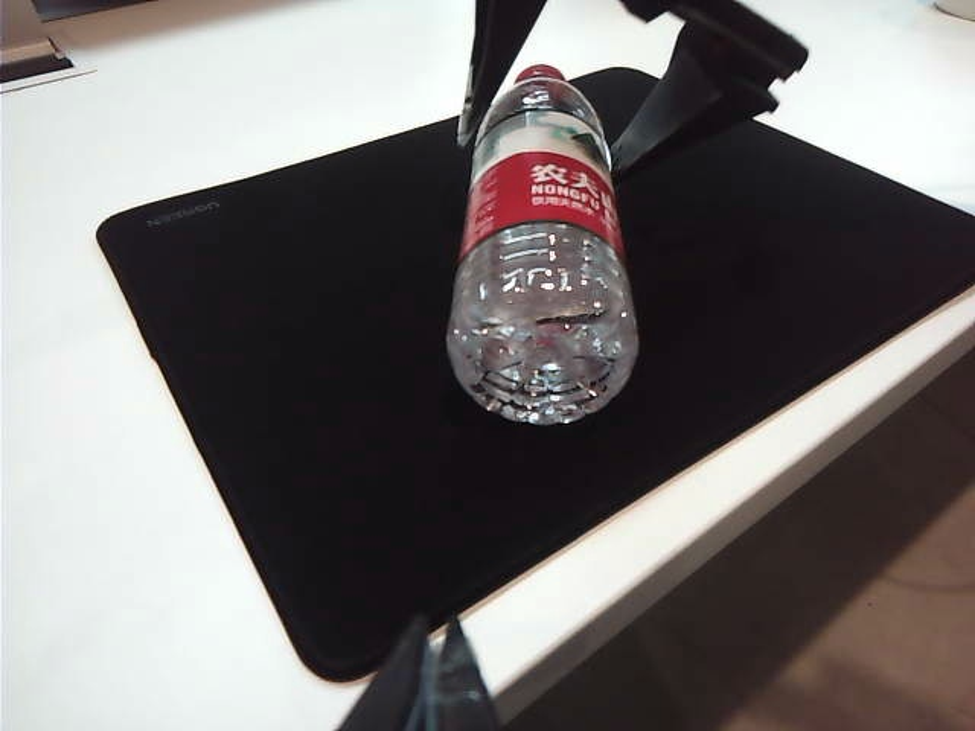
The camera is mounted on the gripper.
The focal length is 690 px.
Query: How far do I shift left or right to line up with the bottle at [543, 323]? No need to be exact.
Result: Centering the tool tip on the bottle calls for a sideways translation of 2 centimeters right.
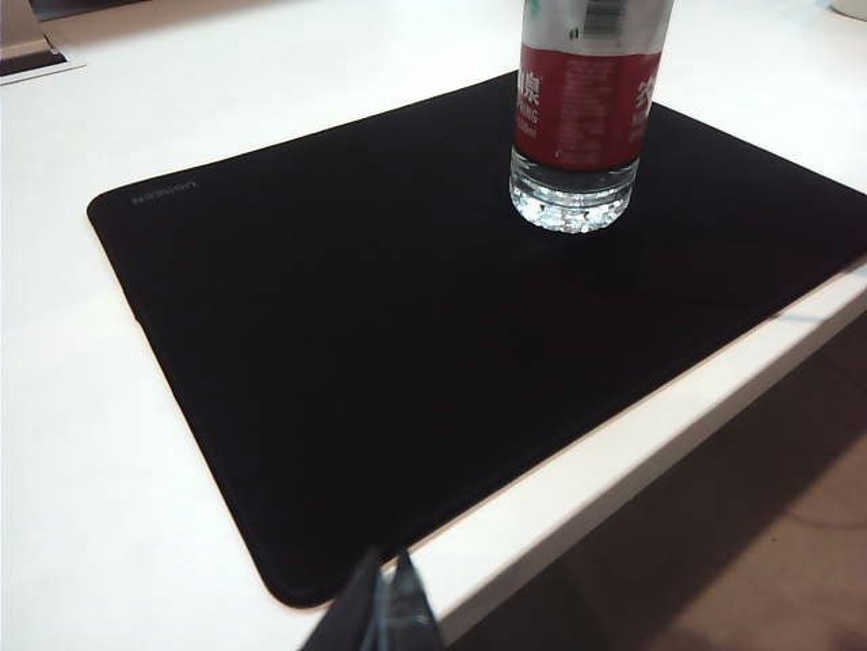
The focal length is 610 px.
Query: How far do I shift left or right to line up with the bottle at [591, 53]? No need to be exact.
Result: Centering the tool tip on the bottle at [591, 53] calls for a sideways translation of 7 centimeters right.
